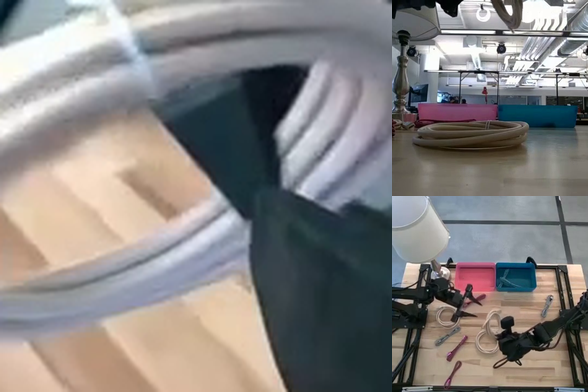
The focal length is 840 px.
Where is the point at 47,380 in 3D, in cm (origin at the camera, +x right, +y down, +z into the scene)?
(-8.3, 10.3, 47.9)

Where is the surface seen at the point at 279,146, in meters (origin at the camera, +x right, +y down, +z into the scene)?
(0.021, -0.013, 0.232)

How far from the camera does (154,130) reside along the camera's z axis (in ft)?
2.313

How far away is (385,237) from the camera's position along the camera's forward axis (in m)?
0.097

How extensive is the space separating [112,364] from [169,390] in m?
0.036

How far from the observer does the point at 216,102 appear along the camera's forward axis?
0.232 m

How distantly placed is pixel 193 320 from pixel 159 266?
0.288m

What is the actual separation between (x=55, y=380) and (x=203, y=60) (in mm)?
357

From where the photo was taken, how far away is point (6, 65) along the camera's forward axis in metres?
0.143

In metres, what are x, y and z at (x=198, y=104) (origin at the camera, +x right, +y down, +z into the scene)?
(0.000, -0.025, 0.233)

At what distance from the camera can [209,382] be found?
1.579 feet

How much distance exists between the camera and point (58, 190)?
0.634 m

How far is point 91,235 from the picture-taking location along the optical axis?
1.928 ft

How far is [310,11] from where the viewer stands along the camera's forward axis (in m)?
0.161

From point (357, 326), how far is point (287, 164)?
144 millimetres

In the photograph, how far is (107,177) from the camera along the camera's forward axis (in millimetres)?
647
